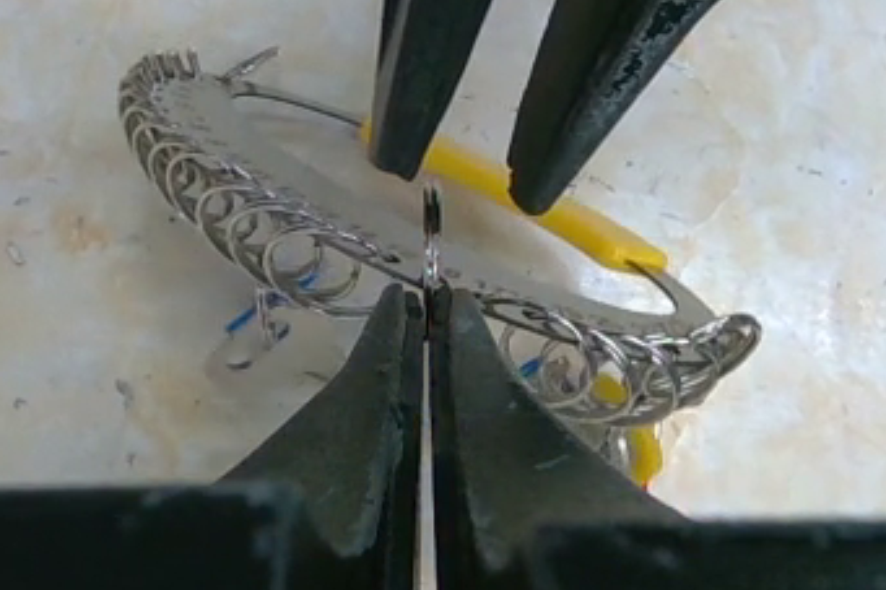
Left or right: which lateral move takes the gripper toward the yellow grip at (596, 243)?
right
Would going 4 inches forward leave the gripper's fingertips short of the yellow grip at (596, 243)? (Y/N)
N
